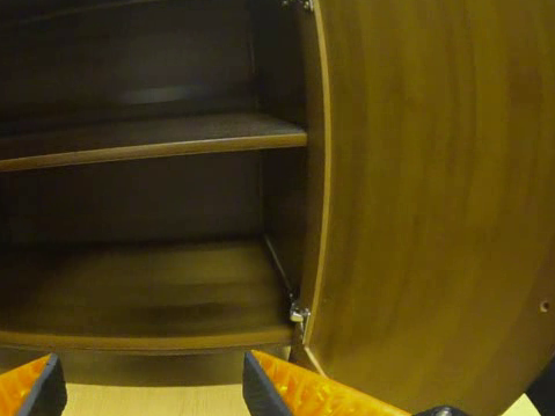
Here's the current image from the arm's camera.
camera to pixel column 272, row 87 distance pls
Measure in cm. Leave out the unit.
Answer: 48.0
Please tell me the depth of pixel column 234, row 261 as seen from the camera. Measure in cm. Leave out the unit.
Answer: 62.3
Distance from pixel column 50, row 154 to pixel column 158, row 338? Measure in cm. Leave out the unit.
Answer: 28.1
How far is pixel column 158, row 338 from me, looking through this camera? Measure in cm. Leave out the unit.
Answer: 41.4
Pick the nearer of pixel column 50, row 154 and pixel column 63, row 31.
Answer: pixel column 50, row 154
